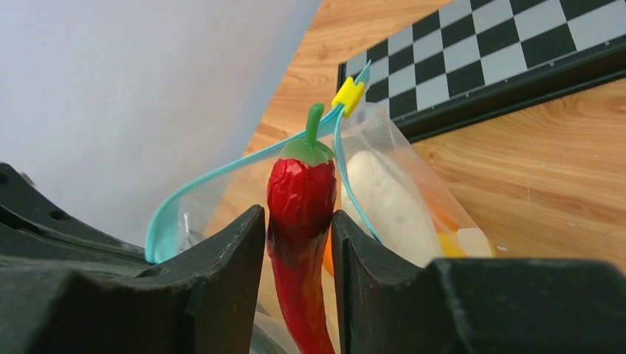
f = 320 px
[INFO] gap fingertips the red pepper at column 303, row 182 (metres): 0.031
